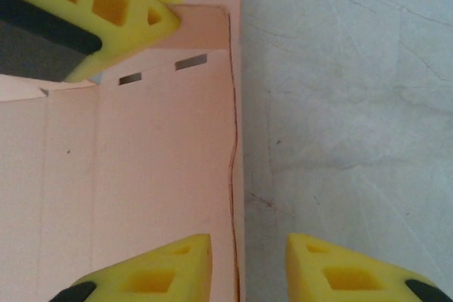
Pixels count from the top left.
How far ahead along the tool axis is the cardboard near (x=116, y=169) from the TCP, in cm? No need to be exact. 8
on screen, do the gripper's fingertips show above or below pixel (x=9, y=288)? above
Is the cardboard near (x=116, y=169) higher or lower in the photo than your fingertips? higher
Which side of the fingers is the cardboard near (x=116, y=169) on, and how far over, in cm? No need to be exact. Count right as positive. -7
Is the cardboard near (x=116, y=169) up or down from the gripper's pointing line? down
